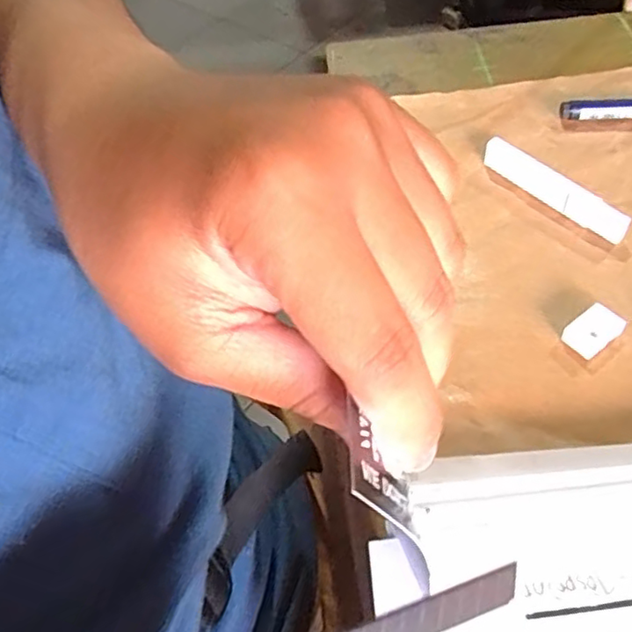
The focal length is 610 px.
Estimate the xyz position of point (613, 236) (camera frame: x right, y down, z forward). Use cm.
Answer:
(14.4, -3.8, 28.1)

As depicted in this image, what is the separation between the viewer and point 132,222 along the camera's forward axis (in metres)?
0.117

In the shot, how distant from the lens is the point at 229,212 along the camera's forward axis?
0.344 ft

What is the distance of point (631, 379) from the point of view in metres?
0.238

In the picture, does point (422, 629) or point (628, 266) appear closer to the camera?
point (422, 629)

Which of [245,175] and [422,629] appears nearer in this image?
[245,175]

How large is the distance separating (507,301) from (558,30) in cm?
24.4

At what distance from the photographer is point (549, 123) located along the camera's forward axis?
340 millimetres

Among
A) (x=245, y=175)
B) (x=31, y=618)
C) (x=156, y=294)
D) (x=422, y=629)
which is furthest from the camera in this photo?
(x=31, y=618)

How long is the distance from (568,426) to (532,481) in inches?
1.41

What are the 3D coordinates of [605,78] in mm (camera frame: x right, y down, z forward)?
(182, -149, 363)

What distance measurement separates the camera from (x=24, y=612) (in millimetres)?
171

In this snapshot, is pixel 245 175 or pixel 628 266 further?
pixel 628 266

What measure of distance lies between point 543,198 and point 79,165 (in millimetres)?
239

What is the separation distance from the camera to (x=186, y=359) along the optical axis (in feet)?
0.434

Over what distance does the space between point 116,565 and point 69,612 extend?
0.018 metres

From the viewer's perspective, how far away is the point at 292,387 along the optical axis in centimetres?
13.3

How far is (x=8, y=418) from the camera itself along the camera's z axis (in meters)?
0.166

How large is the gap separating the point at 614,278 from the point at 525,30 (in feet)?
0.718

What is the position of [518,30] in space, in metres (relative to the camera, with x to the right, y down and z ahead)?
(0.138, -0.194, 0.398)

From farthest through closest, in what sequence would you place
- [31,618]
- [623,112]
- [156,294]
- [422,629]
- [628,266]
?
[623,112]
[628,266]
[31,618]
[422,629]
[156,294]

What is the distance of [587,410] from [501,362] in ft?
0.126

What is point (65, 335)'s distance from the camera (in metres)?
0.183
